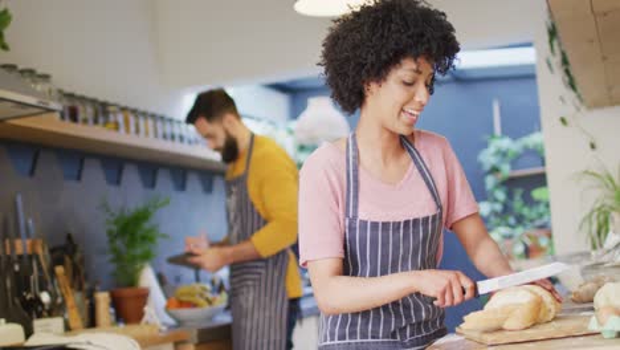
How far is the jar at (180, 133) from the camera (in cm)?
439.1
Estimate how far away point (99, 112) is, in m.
3.673
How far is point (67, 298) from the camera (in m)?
3.307
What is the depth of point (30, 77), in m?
3.119
